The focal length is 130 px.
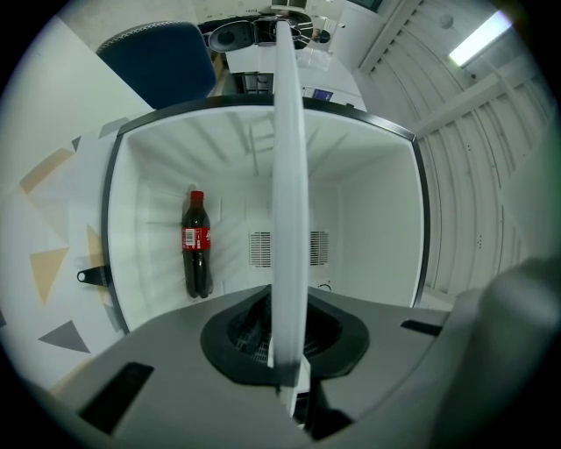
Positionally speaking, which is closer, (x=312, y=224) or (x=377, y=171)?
(x=377, y=171)

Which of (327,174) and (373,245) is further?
(327,174)

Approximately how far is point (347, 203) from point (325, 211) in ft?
0.189

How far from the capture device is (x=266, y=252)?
1.021 ft

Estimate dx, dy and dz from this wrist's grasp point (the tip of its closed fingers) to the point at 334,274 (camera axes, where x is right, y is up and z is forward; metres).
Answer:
(0.137, -0.085, 0.214)

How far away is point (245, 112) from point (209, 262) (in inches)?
11.56

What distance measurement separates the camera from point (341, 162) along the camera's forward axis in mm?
209

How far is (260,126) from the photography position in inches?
5.16

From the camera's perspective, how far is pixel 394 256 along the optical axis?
0.548 ft

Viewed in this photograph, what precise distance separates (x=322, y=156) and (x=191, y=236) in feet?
0.934

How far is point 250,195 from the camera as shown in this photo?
309 millimetres

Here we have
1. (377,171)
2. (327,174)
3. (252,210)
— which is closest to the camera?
(377,171)

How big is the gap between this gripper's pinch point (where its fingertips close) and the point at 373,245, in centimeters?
19.1

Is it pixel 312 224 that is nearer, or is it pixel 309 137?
pixel 309 137

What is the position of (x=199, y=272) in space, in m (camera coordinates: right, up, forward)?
(-0.173, -0.106, 0.249)

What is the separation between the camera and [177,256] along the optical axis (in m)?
0.231

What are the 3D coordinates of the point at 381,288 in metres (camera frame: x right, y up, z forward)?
(0.177, -0.115, 0.182)

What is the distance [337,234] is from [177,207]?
37.8 centimetres

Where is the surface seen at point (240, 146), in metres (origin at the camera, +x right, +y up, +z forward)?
(-0.055, 0.108, 0.168)

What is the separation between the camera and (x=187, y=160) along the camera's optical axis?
0.184 m

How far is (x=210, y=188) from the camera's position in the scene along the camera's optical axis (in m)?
0.295

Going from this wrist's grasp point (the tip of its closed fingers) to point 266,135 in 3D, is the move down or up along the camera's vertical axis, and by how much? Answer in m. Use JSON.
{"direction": "up", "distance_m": 0.162}

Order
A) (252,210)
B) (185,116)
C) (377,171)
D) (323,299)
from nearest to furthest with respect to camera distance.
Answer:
(323,299)
(185,116)
(377,171)
(252,210)

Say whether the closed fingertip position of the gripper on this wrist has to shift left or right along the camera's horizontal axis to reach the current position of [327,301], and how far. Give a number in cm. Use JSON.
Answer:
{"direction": "right", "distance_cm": 2.2}

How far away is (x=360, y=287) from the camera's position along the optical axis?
0.767 feet

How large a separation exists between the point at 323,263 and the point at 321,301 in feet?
0.878

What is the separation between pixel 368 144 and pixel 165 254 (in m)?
0.377
